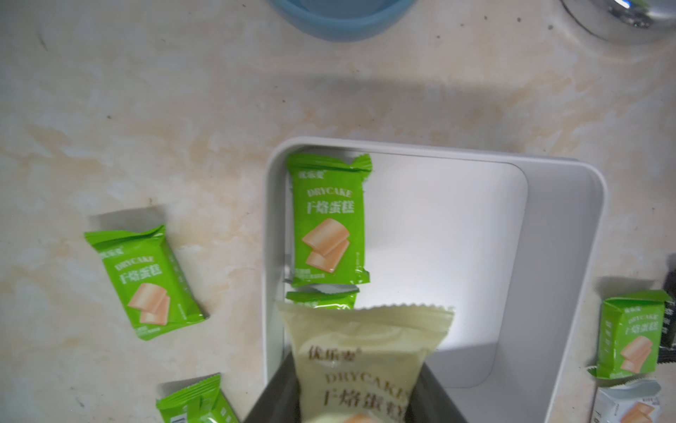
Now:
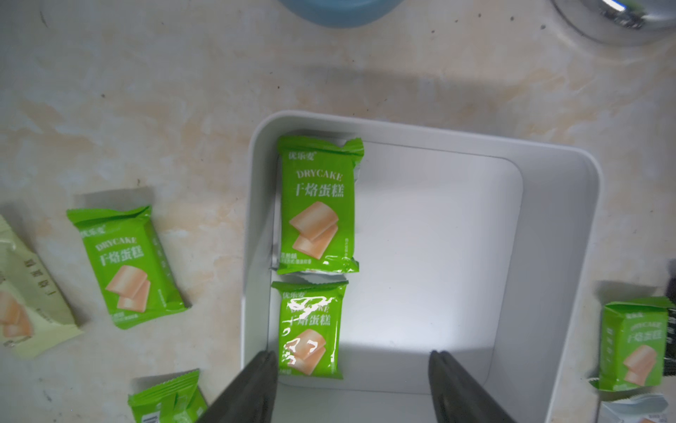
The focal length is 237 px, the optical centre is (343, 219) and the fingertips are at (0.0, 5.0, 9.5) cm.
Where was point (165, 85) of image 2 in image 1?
[170, 103]
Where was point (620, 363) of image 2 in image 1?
[617, 353]
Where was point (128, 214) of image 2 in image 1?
[143, 235]
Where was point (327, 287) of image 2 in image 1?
[339, 296]
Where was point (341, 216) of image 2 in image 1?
[352, 231]
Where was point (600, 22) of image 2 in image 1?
[608, 20]
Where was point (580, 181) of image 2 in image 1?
[584, 192]
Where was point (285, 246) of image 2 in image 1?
[299, 261]
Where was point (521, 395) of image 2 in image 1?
[525, 388]
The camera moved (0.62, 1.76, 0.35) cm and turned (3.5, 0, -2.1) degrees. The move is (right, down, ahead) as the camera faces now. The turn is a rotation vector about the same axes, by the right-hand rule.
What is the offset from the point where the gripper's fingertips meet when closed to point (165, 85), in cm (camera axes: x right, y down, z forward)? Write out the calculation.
In image 1: (170, 103)
Lens distortion: small
Corrected for the turn = (170, 103) rotated by (-3.5, 0, 2.1) degrees = (179, 114)
Shift in y = 114 - 85 = 29 px
Pixels from centre = 114 - 219 = -105 px
Depth = (focal length · move down - pixels from centre · move ahead) / shift = (237 · 1.76 - (-105) · 0.35) / 29 = (417.12 - (-36.75)) / 29 = 453.87 / 29 = 15.7 cm
Right of the camera ≈ -11.8 cm
Down from the camera ≈ -8.4 cm
Offset = (right, down, depth) - fingertips = (-11.8, -8.4, 15.7) - (0.0, 5.0, 9.5) = (-11.8, -13.4, 6.2) cm
Between the fingers? no
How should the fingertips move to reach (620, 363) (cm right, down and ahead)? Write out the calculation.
In image 1: (617, 353)
Lens distortion: small
Corrected for the turn = (617, 353) rotated by (-3.5, 0, 2.1) degrees = (622, 383)
Shift in y = 383 - 363 = 20 px
Pixels from centre = 383 - 219 = 164 px
Depth = (focal length · move down - pixels from centre · move ahead) / shift = (237 · 1.76 - 164 · 0.35) / 20 = (417.12 - 57.4) / 20 = 359.72 / 20 = 18.0 cm
Right of the camera ≈ 21.3 cm
Down from the camera ≈ 10.3 cm
Offset = (right, down, depth) - fingertips = (21.3, 10.3, 18.0) - (0.0, 5.0, 9.5) = (21.3, 5.3, 8.5) cm
Between the fingers? no
